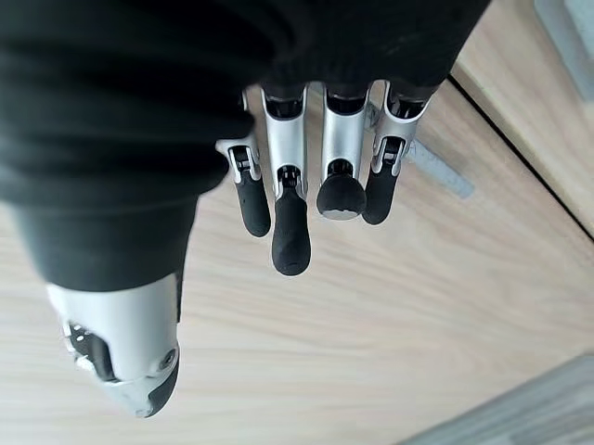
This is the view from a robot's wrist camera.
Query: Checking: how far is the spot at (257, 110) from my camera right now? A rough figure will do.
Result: 0.14 metres.
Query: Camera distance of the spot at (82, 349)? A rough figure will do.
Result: 0.06 metres.
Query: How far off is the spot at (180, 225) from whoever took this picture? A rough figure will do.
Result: 0.06 metres.
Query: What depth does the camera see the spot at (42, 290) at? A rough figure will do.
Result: 0.19 metres.
